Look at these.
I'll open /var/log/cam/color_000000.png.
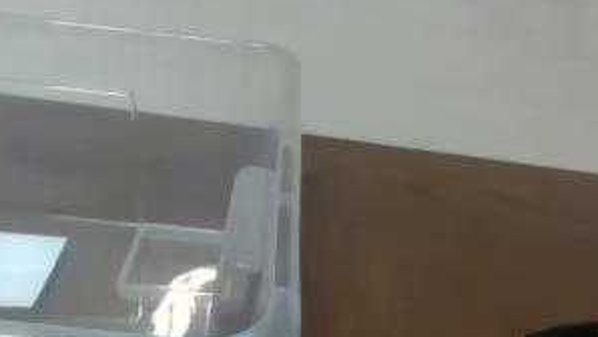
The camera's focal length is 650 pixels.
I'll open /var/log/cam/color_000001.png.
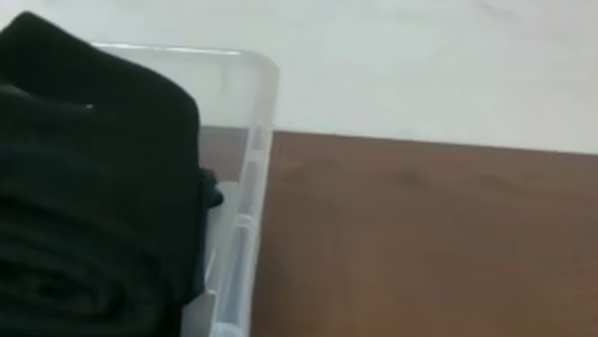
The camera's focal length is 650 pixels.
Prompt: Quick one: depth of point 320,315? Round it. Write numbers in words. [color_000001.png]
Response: Fifteen inches

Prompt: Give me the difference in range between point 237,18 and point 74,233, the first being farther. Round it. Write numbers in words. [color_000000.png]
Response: Six inches

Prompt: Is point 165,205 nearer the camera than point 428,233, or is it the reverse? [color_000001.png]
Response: Point 165,205

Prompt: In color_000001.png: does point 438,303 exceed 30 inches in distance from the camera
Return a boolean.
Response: False

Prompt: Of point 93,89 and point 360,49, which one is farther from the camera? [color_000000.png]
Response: Point 360,49

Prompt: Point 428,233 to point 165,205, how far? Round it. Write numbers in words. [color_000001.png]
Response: Eleven inches

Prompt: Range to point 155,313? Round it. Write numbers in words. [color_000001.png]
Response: Eight inches

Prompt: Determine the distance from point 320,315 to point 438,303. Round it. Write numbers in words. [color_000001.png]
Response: Three inches

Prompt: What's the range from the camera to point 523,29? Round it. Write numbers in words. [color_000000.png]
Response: Twenty-two inches

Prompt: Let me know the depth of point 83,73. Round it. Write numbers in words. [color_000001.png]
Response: Twelve inches

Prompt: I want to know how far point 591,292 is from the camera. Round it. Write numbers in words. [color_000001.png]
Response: Seventeen inches

